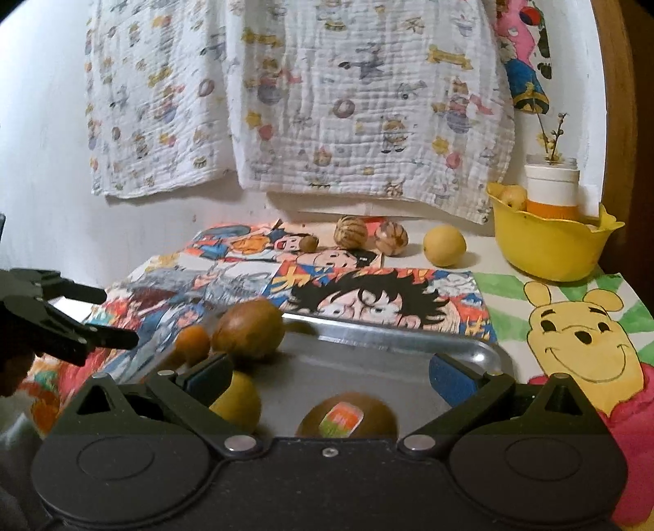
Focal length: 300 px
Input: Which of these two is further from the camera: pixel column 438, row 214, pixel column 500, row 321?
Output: pixel column 438, row 214
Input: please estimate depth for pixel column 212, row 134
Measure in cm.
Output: 49.1
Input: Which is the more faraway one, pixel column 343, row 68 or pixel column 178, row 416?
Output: pixel column 343, row 68
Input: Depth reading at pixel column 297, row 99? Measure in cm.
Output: 43.4
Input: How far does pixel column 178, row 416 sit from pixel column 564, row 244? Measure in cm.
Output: 39.2
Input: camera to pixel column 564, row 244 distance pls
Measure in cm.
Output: 28.4
